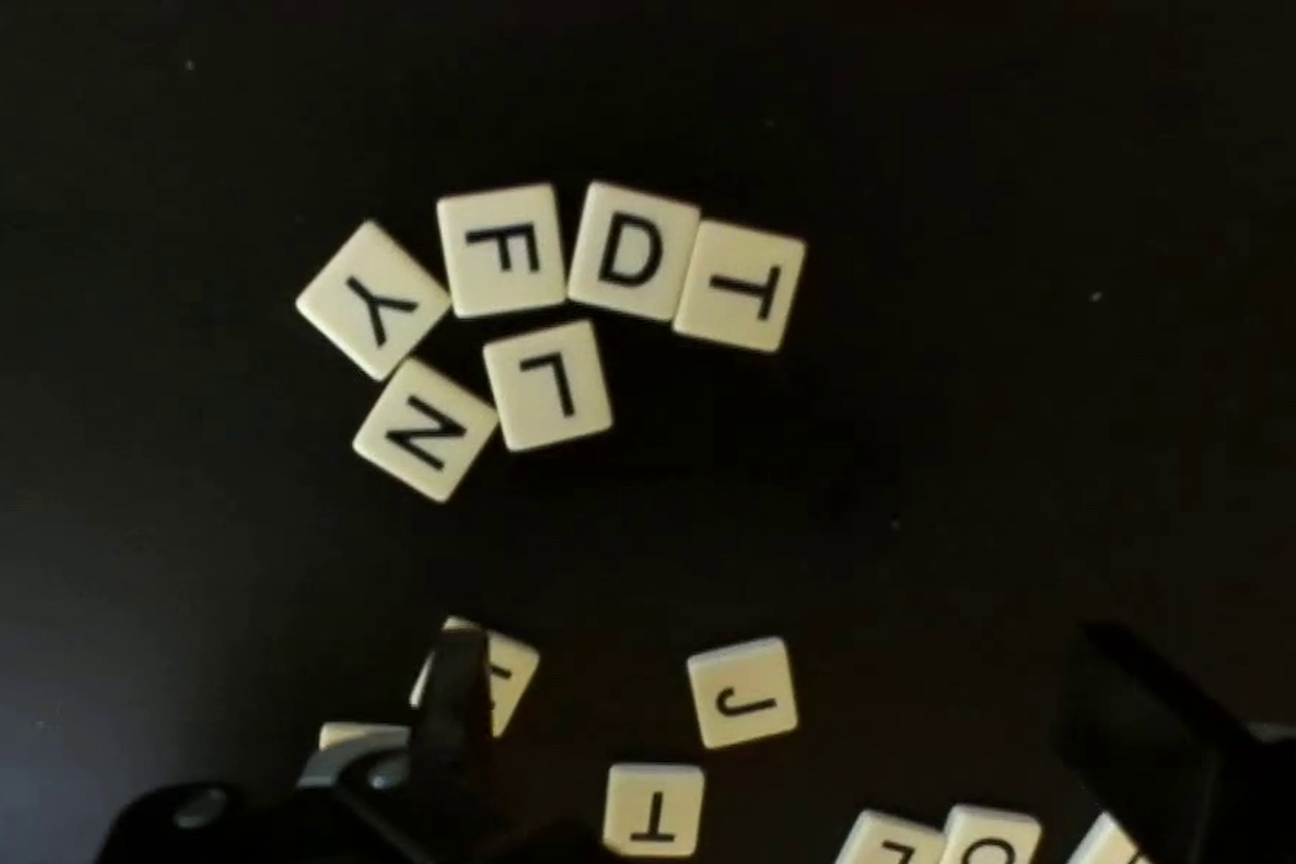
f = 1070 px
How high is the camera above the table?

183 mm.

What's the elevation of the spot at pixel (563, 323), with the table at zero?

0 mm.

